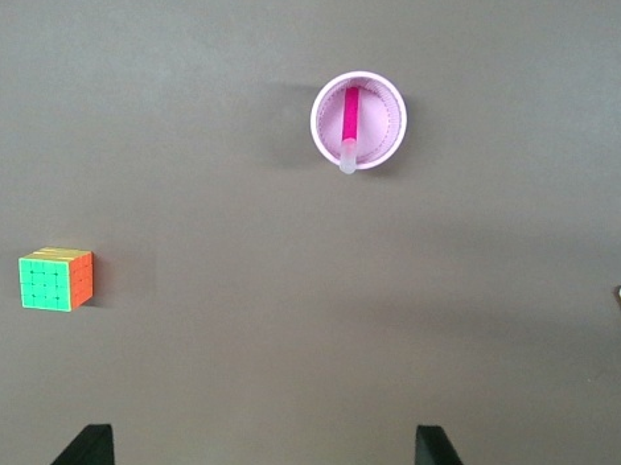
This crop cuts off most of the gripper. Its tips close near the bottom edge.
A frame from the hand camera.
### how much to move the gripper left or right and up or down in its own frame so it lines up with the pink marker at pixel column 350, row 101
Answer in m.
Right: 0.065 m and up: 0.199 m

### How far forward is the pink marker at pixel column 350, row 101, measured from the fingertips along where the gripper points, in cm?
38.7 cm

